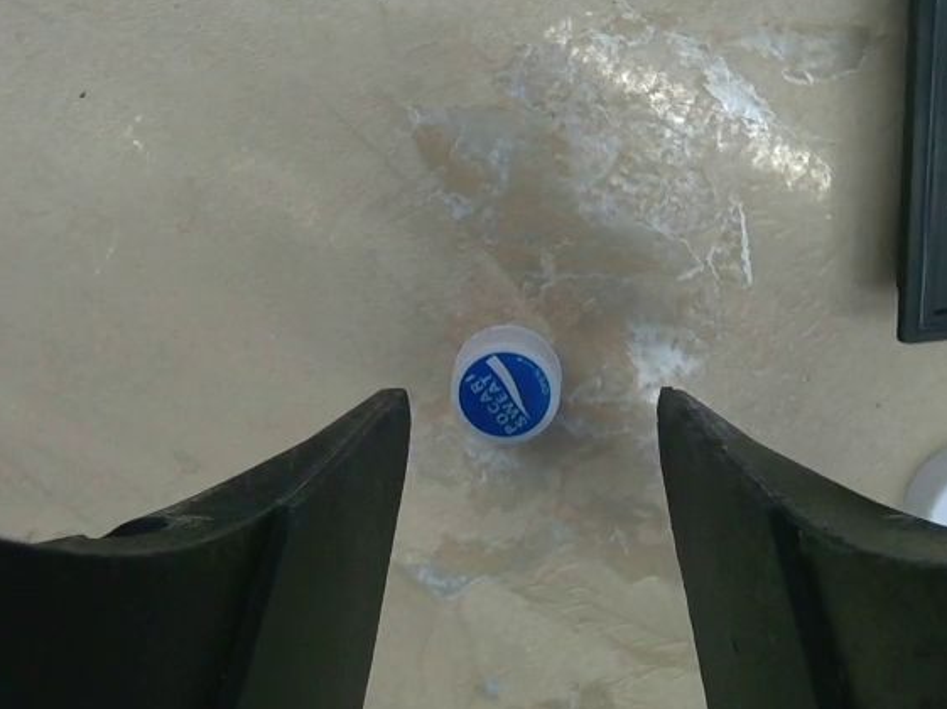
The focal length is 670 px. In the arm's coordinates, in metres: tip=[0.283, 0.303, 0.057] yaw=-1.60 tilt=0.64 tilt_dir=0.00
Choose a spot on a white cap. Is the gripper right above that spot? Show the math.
White cap: at (508, 372)
Going straight down, the gripper lands at: (535, 370)
Gap right in the picture ≈ -0.007 m
Gap up in the picture ≈ 0.000 m
Picture right, in the arm's axes = (cos(yaw), sin(yaw)) = (cos(-1.60), sin(-1.60)) = (-0.029, -1.000)
Picture up, in the arm's axes = (-sin(yaw), cos(yaw)) = (1.000, -0.029)
Move = gap right × picture right + gap up × picture up = -0.007 × (-0.029, -1.000) + 0.000 × (1.000, -0.029) = (0.000, 0.007) m
New position = tip + move = (0.283, 0.303) + (0.000, 0.007) = (0.283, 0.310) m
Distance to move = √(0.000² + 0.007²) = 0.007 m
Lined up (within 0.02 m)? 0.007 < 0.02, so yes
